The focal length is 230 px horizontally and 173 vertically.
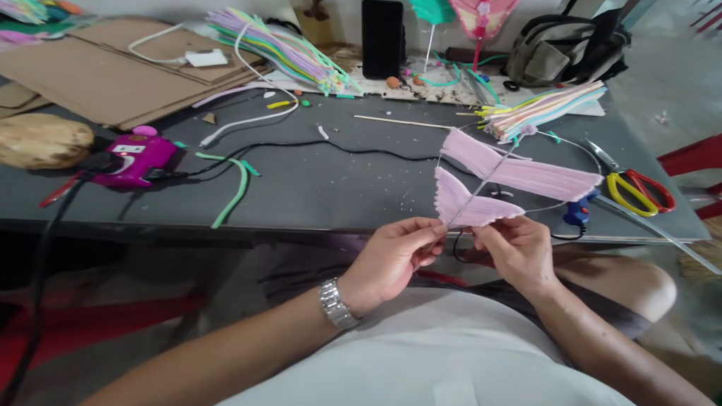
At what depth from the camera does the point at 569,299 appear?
192 millimetres

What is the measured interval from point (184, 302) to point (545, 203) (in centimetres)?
124.9

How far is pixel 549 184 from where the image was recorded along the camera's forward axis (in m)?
0.164

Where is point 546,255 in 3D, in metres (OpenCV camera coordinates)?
(0.178, 0.069, 0.189)

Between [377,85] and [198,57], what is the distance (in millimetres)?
322

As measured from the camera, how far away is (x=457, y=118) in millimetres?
404

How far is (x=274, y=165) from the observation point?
0.406 metres

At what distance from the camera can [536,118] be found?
1.119 ft

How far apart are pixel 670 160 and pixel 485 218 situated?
1885mm

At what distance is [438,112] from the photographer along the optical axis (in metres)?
0.419

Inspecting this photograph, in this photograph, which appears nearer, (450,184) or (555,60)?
(450,184)

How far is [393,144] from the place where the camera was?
391 mm

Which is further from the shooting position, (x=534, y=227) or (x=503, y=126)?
(x=503, y=126)

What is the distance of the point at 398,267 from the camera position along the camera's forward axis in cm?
23.2

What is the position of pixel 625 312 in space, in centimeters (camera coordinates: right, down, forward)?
(38.2, 21.8, 26.4)

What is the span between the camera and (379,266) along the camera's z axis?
225mm

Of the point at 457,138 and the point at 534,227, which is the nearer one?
the point at 534,227

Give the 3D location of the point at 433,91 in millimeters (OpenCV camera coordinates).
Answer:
(148, -310, 438)

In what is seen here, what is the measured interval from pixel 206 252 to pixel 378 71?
925 millimetres

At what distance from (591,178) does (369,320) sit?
27.9 cm

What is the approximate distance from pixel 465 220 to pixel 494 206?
0.037 meters
